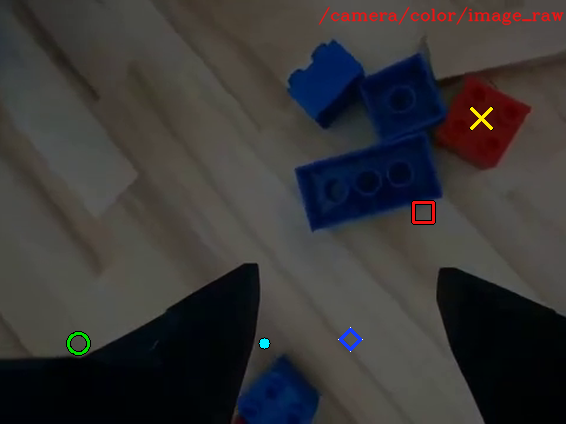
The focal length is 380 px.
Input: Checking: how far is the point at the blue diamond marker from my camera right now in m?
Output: 0.205
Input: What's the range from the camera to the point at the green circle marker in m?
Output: 0.246
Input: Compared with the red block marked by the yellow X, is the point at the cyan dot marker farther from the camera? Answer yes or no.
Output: yes
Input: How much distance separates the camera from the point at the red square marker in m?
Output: 0.193
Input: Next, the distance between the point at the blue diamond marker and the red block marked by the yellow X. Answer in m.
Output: 0.130
